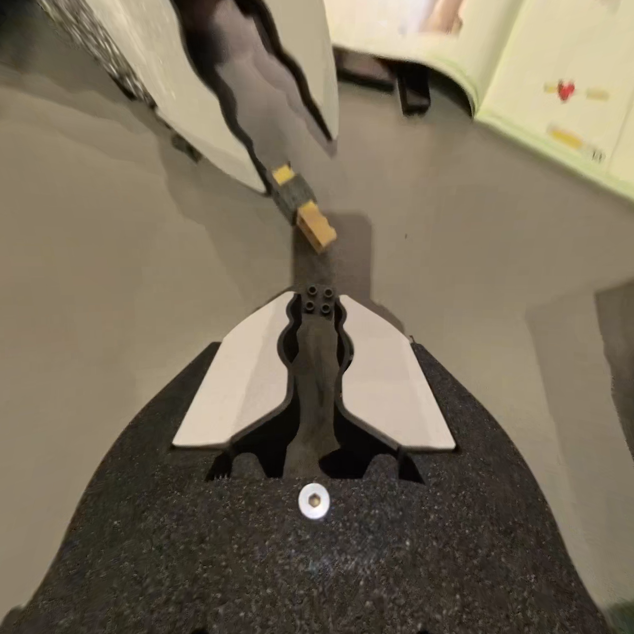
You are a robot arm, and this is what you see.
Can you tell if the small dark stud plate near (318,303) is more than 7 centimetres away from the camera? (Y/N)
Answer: Y
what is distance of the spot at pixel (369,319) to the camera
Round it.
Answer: 11 centimetres
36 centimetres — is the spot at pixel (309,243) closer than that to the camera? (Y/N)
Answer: Y
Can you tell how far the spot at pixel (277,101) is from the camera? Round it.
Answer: 17 centimetres
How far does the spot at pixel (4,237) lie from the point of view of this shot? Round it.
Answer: 14 centimetres
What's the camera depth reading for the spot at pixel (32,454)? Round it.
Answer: 14 centimetres
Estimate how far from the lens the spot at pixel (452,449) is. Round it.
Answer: 6 centimetres
